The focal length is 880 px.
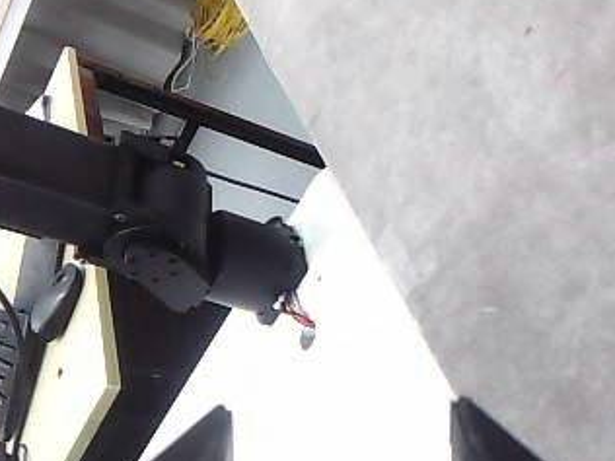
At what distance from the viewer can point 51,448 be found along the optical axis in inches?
37.83

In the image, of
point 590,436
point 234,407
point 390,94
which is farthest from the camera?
point 234,407

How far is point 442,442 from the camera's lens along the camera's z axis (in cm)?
42.2

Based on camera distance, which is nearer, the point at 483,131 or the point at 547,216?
the point at 547,216

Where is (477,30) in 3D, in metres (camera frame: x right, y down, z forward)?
(0.096, -0.113, 0.490)

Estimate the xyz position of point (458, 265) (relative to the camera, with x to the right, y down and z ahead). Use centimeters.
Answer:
(7.7, 1.8, 44.8)

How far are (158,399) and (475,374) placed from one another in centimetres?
55.9

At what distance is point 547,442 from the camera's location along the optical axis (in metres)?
0.366

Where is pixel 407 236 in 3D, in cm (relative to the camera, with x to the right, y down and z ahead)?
(5.6, 0.3, 49.2)

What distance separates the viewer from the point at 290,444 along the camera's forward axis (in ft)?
1.757

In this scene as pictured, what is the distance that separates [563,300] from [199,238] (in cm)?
23.1

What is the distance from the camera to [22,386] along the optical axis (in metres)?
1.099

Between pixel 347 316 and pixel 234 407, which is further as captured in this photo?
pixel 234 407

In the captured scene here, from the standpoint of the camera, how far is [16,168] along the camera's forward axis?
1.576 feet

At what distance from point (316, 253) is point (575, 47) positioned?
223 millimetres

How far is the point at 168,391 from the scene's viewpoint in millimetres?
913

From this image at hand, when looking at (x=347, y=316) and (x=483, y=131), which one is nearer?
(x=483, y=131)

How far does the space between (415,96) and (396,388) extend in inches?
6.93

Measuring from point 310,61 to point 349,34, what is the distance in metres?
0.051

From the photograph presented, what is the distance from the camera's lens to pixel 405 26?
55.9cm

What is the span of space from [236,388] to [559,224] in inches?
11.72

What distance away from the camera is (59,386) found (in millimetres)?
1001

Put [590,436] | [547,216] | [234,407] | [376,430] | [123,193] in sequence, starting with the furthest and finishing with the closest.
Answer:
1. [234,407]
2. [123,193]
3. [376,430]
4. [547,216]
5. [590,436]
